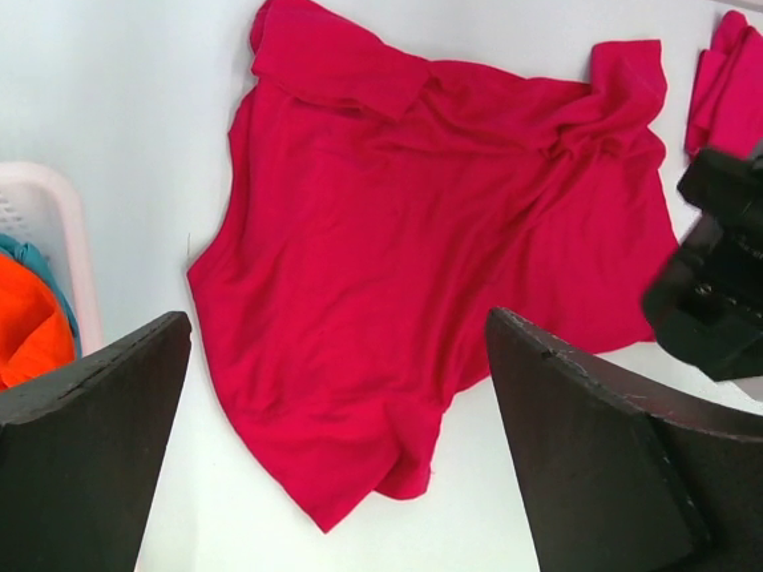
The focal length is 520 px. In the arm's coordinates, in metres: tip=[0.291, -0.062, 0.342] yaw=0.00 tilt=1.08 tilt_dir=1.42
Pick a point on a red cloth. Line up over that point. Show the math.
Red cloth: pixel (412, 193)
Going straight down, the gripper lands at: (242, 341)
Gap right in the image ≈ 0.167 m
Gap up in the image ≈ 0.146 m
Image right, in the arm's axes = (cos(yaw), sin(yaw)) = (cos(0.00), sin(0.00)) = (1.000, 0.000)
Image up, in the arm's axes = (-sin(yaw), cos(yaw)) = (0.000, 1.000)
Move = gap right × image right + gap up × image up = 0.167 × (1.000, 0.000) + 0.146 × (0.000, 1.000) = (0.167, 0.146) m
Goal = tip + move = (0.291, -0.062) + (0.167, 0.146) = (0.458, 0.084) m
Distance to move = √(0.167² + 0.146²) = 0.222 m
Lined up already (within 0.02 m)? 0.222 ≥ 0.02, so no
